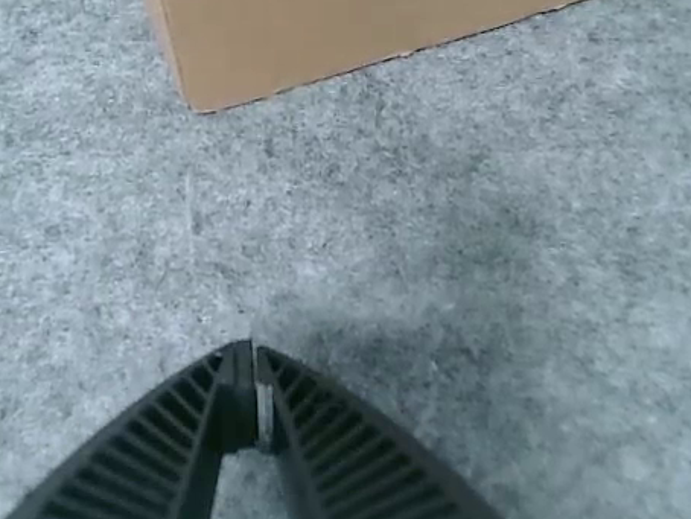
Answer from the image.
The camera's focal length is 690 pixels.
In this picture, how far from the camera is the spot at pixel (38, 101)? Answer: 7.7in
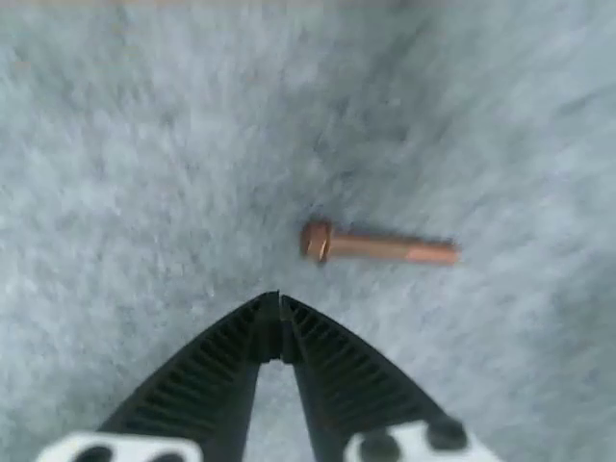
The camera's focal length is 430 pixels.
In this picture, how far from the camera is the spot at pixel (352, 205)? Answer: 7.7in
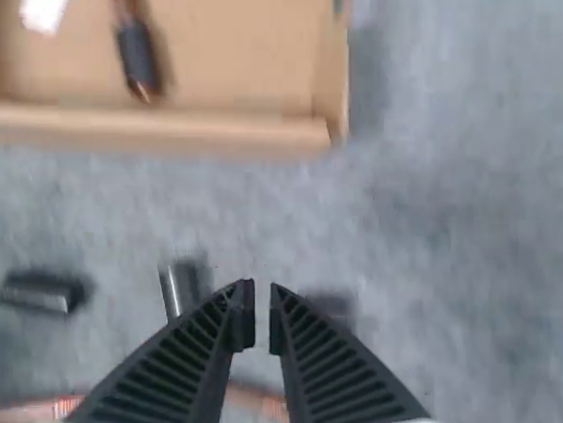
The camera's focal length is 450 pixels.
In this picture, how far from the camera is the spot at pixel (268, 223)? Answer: 9.4in
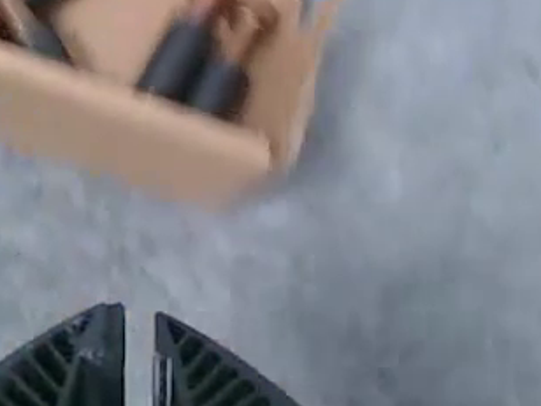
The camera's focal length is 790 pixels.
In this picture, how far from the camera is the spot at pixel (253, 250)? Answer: 11.2in
